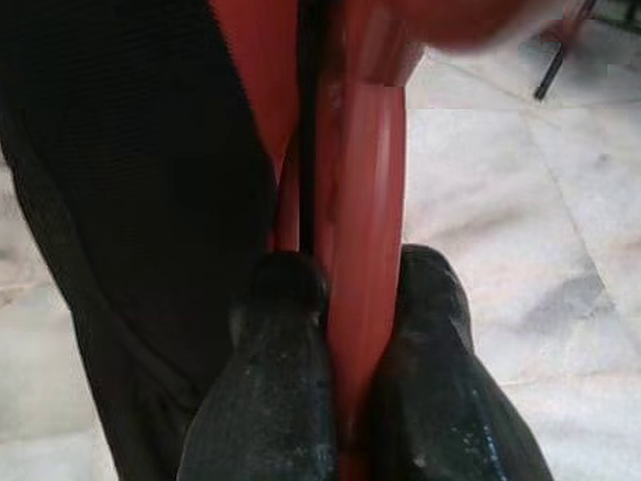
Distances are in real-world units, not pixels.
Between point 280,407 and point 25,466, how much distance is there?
90.2 centimetres

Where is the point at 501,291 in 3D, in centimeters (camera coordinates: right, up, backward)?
(30.5, -8.7, -96.2)

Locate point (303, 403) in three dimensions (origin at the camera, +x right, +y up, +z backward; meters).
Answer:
(-0.002, -0.018, -0.060)

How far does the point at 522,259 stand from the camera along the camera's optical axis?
100.1 centimetres

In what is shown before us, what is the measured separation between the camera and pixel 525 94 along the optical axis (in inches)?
50.45

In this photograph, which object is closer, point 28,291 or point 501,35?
point 501,35

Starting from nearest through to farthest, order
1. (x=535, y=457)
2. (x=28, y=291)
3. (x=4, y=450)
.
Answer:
1. (x=535, y=457)
2. (x=4, y=450)
3. (x=28, y=291)

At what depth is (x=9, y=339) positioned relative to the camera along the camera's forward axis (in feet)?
3.015

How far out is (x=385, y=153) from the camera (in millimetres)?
71

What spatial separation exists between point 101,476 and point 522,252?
30.53 inches

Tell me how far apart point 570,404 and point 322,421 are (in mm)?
893

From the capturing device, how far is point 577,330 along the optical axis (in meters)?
0.915

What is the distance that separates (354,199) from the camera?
0.227 feet

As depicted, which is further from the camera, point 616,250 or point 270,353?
point 616,250

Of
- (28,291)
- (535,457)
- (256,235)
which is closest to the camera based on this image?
(535,457)

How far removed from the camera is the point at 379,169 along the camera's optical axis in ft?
0.229

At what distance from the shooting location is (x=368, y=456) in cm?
6.7

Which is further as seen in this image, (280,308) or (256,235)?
(256,235)

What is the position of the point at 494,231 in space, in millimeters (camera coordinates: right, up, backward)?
(315, 15, -1041)

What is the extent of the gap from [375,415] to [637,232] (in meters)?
1.118

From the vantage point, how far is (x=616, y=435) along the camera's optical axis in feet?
2.667

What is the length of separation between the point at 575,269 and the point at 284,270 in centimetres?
101.0

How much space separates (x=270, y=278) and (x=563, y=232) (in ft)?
3.455
